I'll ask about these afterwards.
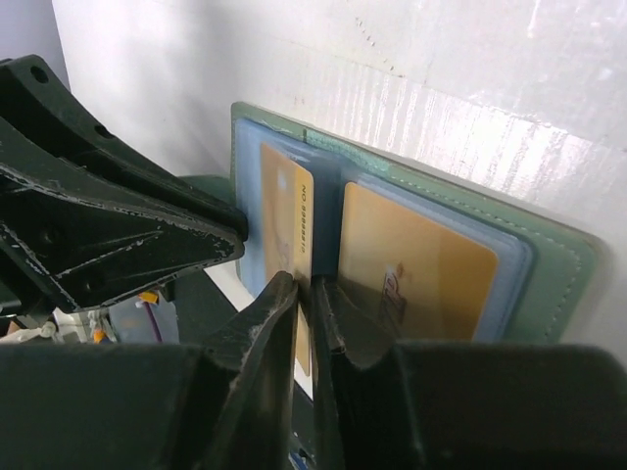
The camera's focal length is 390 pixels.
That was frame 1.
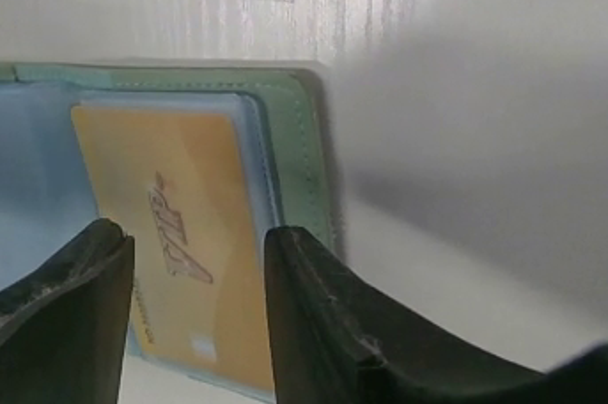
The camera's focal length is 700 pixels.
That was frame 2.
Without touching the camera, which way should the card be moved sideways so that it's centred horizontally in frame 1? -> left
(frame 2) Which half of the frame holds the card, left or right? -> left
